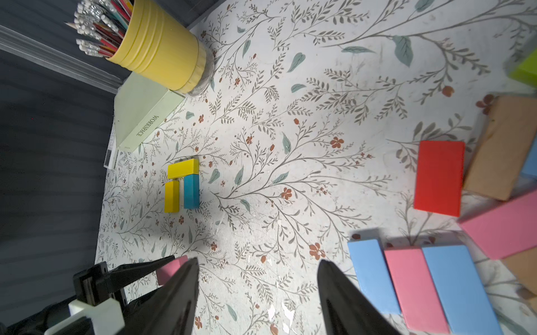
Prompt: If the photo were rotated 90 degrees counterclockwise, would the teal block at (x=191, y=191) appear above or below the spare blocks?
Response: Below

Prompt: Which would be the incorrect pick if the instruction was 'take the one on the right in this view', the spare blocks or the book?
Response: The book

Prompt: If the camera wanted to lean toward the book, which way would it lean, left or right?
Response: Left

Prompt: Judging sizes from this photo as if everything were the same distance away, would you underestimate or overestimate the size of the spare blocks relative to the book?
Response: Overestimate

